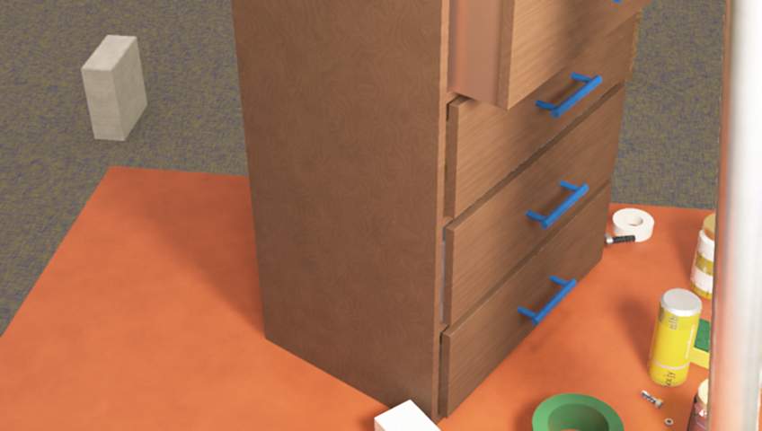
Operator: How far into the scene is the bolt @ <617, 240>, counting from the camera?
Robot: 1.68 m
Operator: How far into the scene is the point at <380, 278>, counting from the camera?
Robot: 1.29 m
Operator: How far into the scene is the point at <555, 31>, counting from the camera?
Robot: 1.09 m
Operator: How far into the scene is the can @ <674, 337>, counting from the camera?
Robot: 1.38 m
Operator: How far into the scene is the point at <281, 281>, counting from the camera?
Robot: 1.43 m
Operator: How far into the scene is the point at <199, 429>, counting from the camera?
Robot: 1.38 m
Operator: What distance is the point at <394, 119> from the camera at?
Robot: 1.14 m
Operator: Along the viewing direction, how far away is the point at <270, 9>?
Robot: 1.18 m
